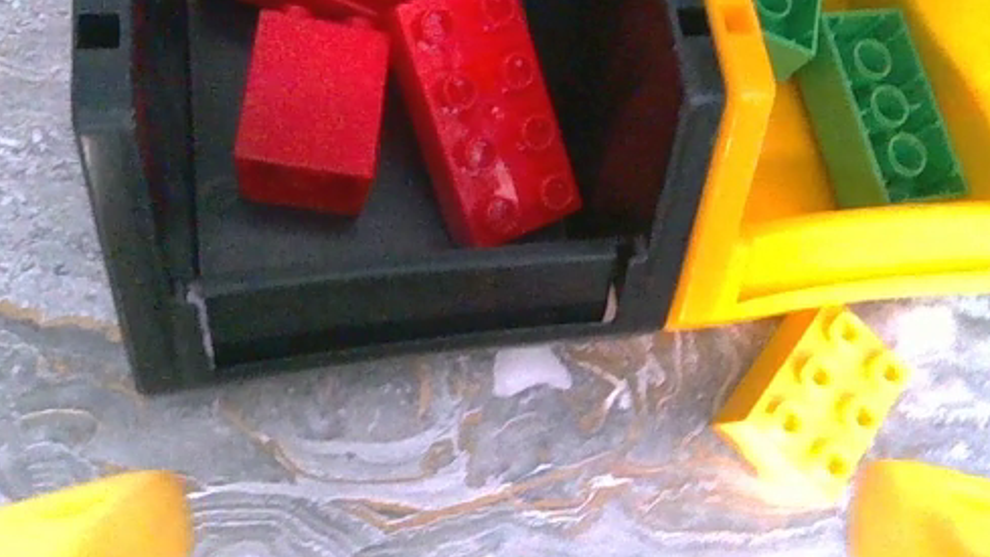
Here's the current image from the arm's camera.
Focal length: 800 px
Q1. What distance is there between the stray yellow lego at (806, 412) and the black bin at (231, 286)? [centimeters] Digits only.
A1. 14.9

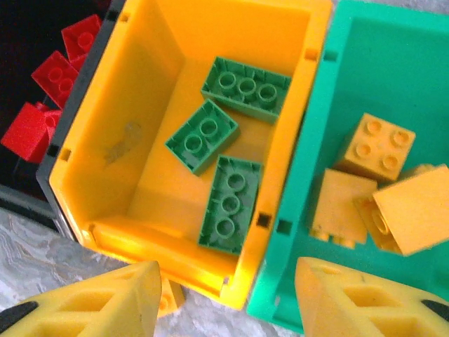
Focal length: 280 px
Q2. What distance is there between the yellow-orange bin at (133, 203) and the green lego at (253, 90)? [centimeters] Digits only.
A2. 12.8

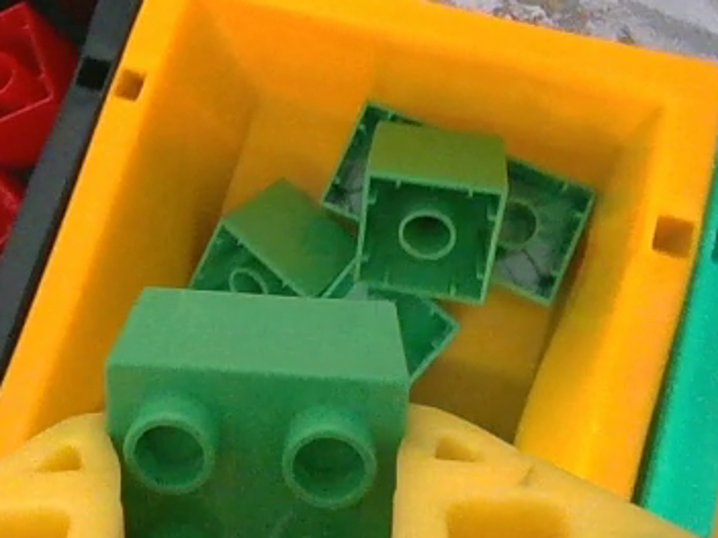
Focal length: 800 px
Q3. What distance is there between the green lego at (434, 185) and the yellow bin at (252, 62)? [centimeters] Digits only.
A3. 6.3

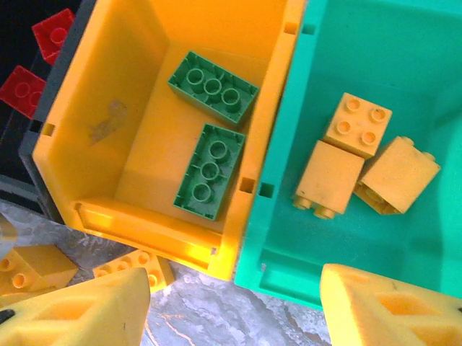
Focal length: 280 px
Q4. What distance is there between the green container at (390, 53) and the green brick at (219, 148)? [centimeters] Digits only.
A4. 12.9

